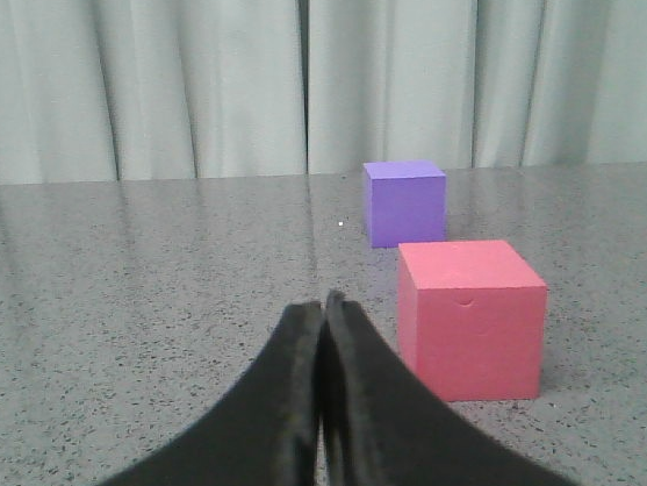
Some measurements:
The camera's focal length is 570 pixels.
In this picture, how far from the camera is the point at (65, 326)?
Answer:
Around 0.368 meters.
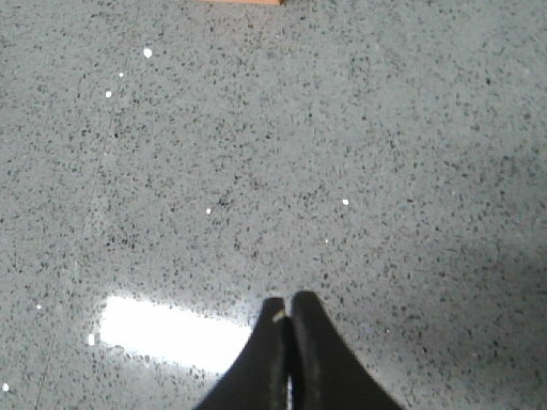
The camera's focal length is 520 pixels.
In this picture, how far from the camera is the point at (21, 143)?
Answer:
Around 0.344 meters.
